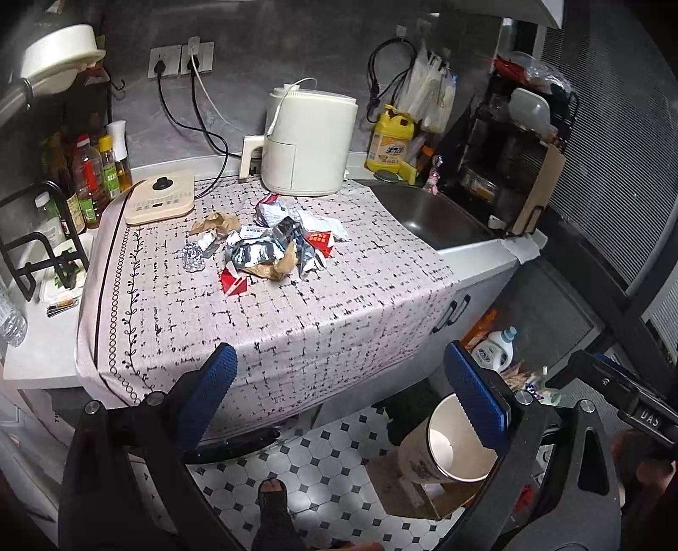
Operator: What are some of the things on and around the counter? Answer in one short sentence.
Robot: There are crumpled wrappers, a white air fryer, a cream-coloured cooker base, bottles, a yellow jug and a sink.
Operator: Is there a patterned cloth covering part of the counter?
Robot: Yes, there is.
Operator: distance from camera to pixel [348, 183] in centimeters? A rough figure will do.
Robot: About 71 centimeters
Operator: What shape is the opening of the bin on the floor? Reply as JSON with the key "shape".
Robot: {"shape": "round"}
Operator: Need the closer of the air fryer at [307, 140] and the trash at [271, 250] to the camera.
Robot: The trash
